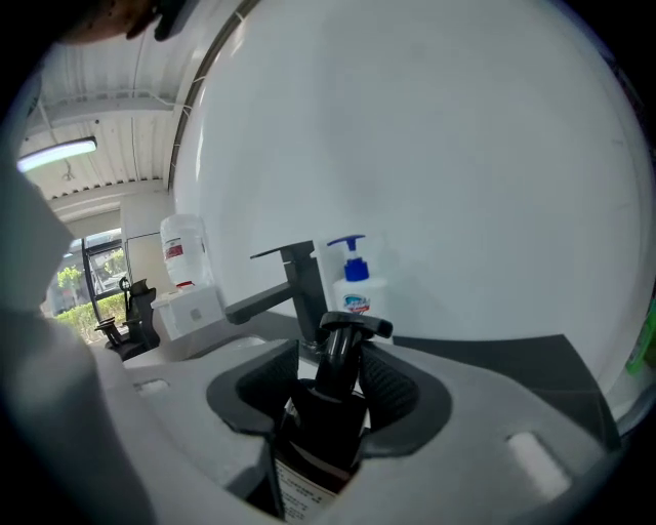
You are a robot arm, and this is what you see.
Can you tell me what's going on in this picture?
A gripper holds a dark pump bottle in front of a black tap and a white bottle with a blue pump, with a water dispenser and a bright window off to the left.
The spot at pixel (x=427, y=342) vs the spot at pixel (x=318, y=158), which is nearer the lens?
the spot at pixel (x=427, y=342)
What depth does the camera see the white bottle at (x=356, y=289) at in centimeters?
17.4 centimeters
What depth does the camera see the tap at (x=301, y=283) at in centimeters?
22.5 centimeters
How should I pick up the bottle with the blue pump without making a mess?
Grip it around its white body and keep it upright, without pressing down on the blue pump.
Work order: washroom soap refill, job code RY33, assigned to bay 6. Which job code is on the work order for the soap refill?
Job code RY33
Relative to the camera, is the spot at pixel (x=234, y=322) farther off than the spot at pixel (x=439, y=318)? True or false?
false
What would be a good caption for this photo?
A gripper holds a dark pump bottle near a black faucet.
